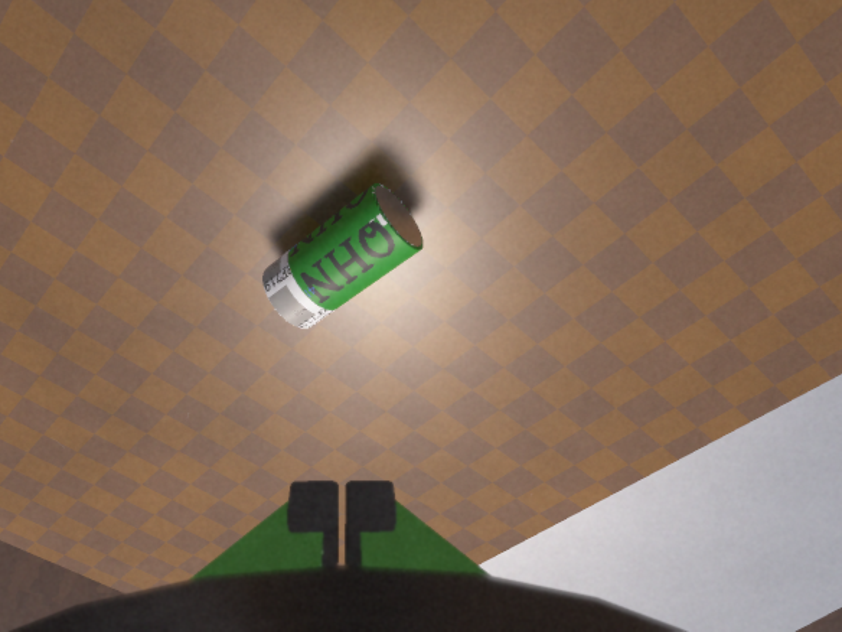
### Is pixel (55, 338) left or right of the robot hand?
left

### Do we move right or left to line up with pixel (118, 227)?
left

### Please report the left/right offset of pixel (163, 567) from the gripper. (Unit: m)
left by 0.104 m

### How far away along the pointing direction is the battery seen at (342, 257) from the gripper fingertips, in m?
0.103 m

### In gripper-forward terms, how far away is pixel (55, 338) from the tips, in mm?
149 mm

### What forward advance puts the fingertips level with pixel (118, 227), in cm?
13.3 cm

